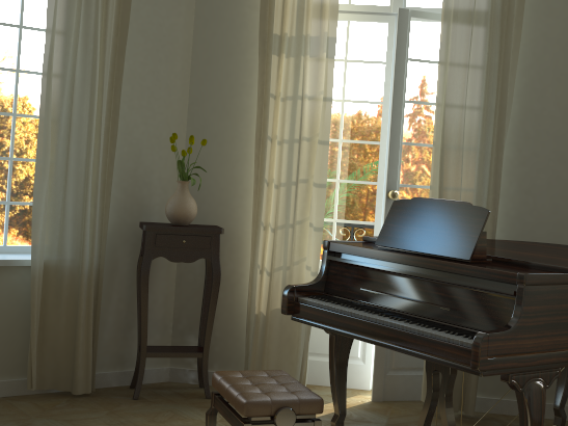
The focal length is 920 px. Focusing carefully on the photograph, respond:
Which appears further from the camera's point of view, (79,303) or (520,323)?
(79,303)

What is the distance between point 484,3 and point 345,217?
5.93ft

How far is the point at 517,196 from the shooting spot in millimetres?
6081

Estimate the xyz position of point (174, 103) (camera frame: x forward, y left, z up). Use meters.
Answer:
(6.47, 0.75, 0.76)

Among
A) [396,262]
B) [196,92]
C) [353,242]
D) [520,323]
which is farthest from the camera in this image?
[196,92]

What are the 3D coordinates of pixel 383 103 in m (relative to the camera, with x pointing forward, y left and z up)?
(6.54, -0.71, 0.79)

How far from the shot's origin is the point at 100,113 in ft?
19.7

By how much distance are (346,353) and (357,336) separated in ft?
2.31

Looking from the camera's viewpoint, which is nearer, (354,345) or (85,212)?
(85,212)

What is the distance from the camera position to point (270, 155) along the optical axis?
6.22 m

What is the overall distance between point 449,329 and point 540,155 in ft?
7.44

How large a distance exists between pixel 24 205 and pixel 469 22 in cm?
319

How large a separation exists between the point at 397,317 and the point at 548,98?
237 centimetres

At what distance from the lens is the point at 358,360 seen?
6653 millimetres

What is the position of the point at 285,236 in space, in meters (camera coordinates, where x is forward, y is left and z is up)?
(6.25, -0.01, -0.16)

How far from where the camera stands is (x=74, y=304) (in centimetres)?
602

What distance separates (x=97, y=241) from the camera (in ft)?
20.0

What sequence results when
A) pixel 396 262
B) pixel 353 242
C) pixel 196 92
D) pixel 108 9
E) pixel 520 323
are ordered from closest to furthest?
pixel 520 323 → pixel 396 262 → pixel 353 242 → pixel 108 9 → pixel 196 92

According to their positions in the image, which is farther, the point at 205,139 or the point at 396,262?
the point at 205,139

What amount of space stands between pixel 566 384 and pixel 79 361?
3.05 m

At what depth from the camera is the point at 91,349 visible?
19.9ft

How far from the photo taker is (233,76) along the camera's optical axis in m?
6.46

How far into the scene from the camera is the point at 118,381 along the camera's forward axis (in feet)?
21.0
